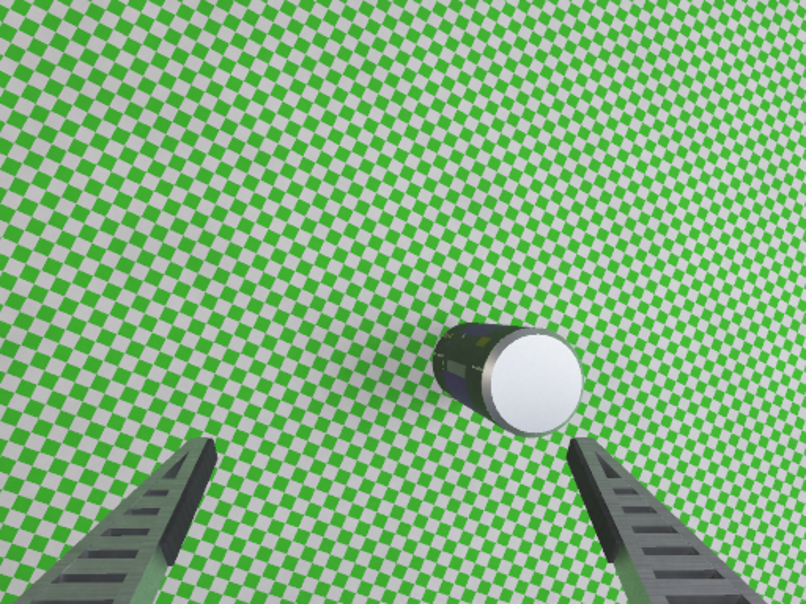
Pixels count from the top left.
How much lateral travel brings the tool tip in line with the can at x=510, y=375? 0.068 m to the right
How much lateral travel brings the tool tip in line with point x=13, y=99? 0.269 m to the left
How much lateral travel brings the tool tip in line with point x=328, y=348? 0.053 m to the left
How much lateral travel brings the tool tip in line with point x=136, y=33? 0.191 m to the left
find the forward offset of the can at x=510, y=375 from the fingertips along the tool axis around 0.124 m
